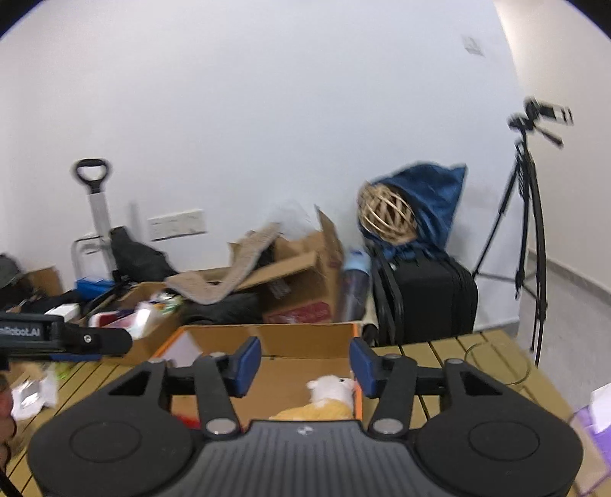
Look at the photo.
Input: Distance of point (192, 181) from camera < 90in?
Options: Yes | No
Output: Yes
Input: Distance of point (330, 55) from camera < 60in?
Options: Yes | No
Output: Yes
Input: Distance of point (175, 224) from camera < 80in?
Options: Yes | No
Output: Yes
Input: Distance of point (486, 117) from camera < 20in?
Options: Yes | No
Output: No
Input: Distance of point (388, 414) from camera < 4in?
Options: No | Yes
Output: Yes
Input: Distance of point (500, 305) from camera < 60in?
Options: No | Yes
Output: Yes
